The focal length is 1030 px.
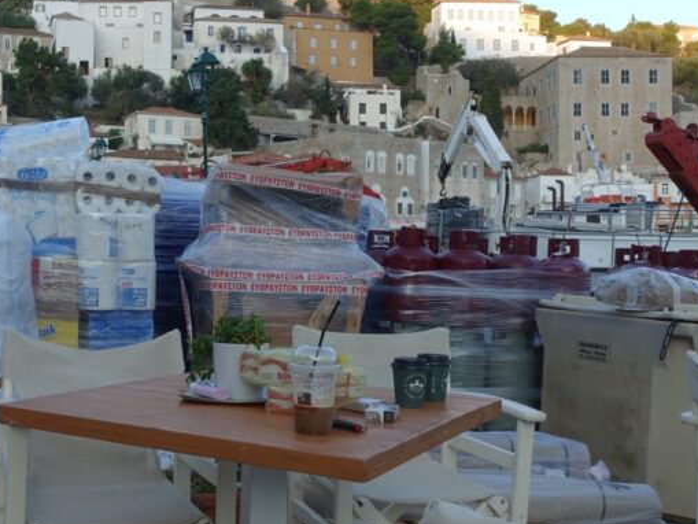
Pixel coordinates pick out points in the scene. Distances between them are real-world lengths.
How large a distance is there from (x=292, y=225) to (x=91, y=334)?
124 cm

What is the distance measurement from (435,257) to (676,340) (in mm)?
1817

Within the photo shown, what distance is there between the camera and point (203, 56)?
14.7 metres

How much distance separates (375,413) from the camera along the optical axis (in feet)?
8.23

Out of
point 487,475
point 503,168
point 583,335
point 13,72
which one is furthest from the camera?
point 13,72

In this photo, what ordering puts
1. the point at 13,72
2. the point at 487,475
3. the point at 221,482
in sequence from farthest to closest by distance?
the point at 13,72
the point at 487,475
the point at 221,482

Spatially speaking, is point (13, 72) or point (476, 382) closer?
point (476, 382)

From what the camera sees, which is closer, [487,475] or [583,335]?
[487,475]

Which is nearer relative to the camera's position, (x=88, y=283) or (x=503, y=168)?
(x=88, y=283)

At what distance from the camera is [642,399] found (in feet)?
16.0

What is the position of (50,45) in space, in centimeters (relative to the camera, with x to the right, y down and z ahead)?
(-2213, -1608, 7412)

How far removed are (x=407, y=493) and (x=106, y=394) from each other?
937mm

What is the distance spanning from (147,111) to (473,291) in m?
60.5

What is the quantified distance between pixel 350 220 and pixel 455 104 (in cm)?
7697

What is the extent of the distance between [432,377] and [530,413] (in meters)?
0.39

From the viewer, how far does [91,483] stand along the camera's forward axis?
3.01 meters

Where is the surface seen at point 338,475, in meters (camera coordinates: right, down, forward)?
(-0.02, 0.42, 2.03)

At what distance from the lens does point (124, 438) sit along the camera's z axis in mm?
2263

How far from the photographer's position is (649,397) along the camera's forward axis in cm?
483

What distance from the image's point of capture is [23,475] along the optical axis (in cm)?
249

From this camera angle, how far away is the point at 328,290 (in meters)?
5.41

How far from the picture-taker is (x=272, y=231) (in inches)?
215

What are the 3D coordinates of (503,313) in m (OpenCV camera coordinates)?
(0.85, 0.28, 5.89)
